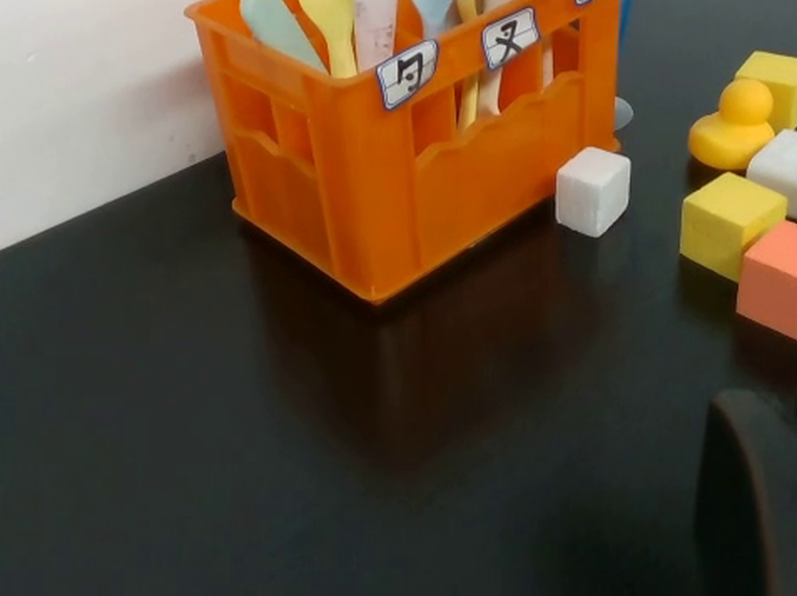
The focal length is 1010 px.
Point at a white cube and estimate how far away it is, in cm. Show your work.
Position in the image: (593, 179)
Edges: (593, 147), (593, 236)
Size in the image = 236 − 147 = 89 px
Actual size ≈ 5.0 cm
Distance = focal length × actual size ÷ size in the image = 1010 × 5.0 ÷ 89 = 56.7 cm
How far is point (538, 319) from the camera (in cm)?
49.9
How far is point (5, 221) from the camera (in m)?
0.605
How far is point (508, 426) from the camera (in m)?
0.444
